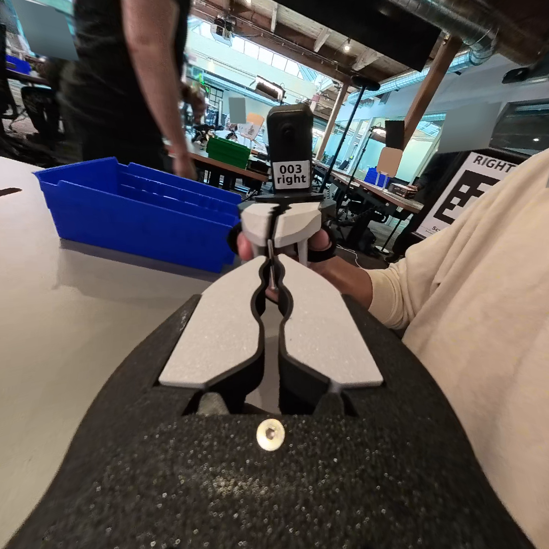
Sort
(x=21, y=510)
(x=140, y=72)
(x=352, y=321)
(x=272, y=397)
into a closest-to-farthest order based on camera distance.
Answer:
(x=352, y=321), (x=21, y=510), (x=272, y=397), (x=140, y=72)

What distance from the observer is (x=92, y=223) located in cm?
35.9

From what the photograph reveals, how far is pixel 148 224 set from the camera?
362 millimetres

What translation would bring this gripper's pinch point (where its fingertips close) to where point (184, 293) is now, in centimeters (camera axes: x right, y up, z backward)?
(-13.9, -3.9, -21.4)

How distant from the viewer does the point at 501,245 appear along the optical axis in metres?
0.289

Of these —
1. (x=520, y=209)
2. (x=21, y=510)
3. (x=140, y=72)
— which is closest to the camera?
(x=21, y=510)

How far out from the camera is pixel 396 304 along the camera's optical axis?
1.382 ft

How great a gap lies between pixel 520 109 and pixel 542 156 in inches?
195.79

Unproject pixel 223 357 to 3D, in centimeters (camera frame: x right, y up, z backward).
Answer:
(-1.5, -2.5, -7.0)

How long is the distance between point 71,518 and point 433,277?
45.8 cm

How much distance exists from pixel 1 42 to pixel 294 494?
3.296 meters

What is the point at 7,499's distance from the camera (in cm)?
14.8

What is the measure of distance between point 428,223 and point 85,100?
1.187 metres

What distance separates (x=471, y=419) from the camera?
0.257 metres

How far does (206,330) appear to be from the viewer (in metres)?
0.079

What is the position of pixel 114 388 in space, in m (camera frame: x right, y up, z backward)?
(-0.043, -0.030, -0.061)

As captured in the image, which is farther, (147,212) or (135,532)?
(147,212)

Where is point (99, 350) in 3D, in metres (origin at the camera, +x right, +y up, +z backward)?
(-0.186, -0.080, -0.245)

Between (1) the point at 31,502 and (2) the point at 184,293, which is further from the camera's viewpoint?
(2) the point at 184,293

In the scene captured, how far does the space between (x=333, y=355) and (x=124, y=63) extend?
1009mm

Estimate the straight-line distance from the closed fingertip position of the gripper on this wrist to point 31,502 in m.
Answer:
0.223

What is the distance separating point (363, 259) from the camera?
2.963 metres

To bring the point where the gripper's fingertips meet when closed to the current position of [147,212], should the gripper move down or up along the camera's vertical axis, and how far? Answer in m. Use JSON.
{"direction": "up", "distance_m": 0.084}

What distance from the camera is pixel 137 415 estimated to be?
0.056 metres

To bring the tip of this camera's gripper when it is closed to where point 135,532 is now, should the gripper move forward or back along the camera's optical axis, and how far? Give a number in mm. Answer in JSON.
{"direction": "back", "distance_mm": 106}

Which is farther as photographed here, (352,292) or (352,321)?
(352,292)

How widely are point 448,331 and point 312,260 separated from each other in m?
0.243
